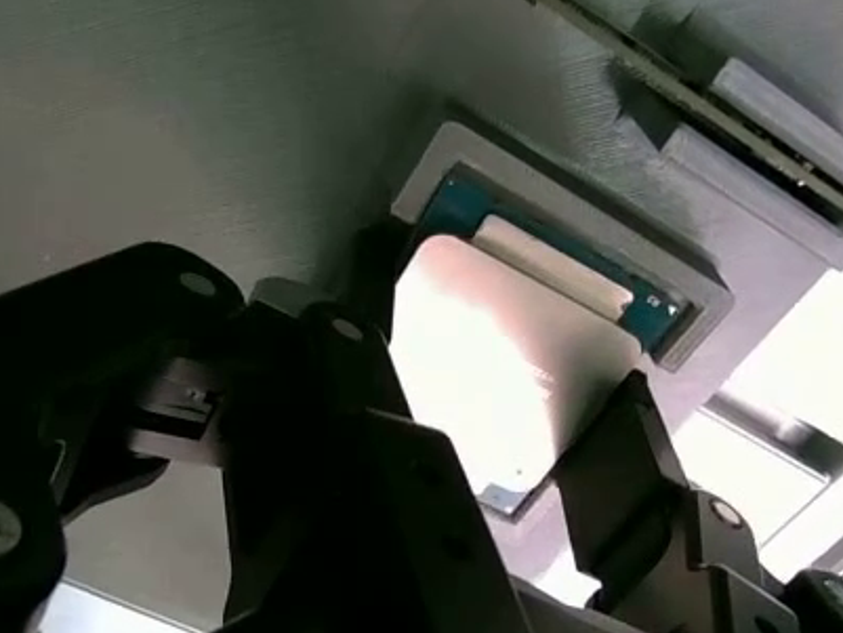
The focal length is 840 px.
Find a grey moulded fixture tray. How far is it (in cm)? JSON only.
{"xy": [558, 202], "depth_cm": 13.1}
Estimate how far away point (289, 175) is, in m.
0.14
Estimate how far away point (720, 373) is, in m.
0.16
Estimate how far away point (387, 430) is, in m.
0.10
